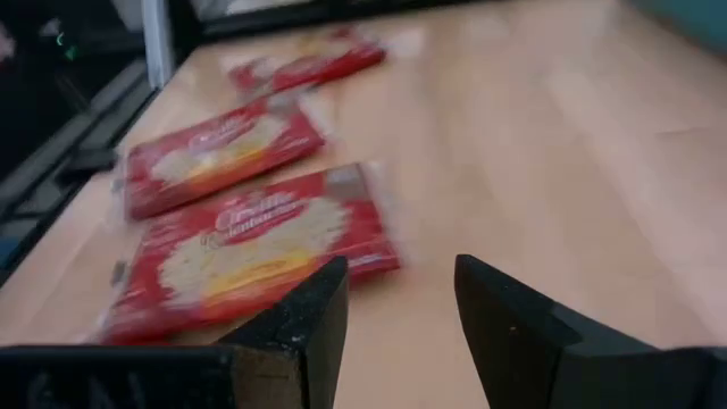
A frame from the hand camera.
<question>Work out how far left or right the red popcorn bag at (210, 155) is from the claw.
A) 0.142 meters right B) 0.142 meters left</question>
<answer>B</answer>
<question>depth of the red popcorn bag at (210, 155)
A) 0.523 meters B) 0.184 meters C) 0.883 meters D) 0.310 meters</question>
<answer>D</answer>
